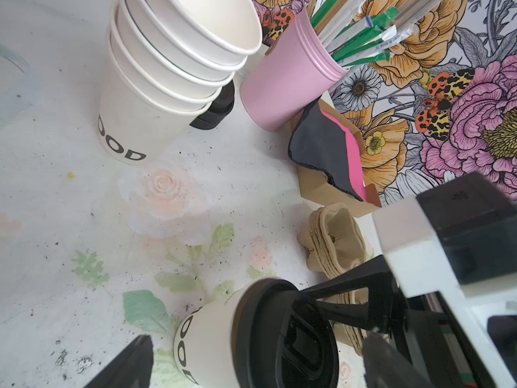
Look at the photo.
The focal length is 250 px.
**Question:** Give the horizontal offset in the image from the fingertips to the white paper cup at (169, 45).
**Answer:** 5.8 cm to the left.

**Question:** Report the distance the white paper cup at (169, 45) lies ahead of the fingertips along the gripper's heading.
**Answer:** 12.3 cm.

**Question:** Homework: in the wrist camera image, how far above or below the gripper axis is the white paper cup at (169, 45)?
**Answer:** You need 10.5 cm up.

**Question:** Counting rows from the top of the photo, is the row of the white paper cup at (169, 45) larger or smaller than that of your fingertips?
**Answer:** The row number is smaller for the white paper cup at (169, 45).

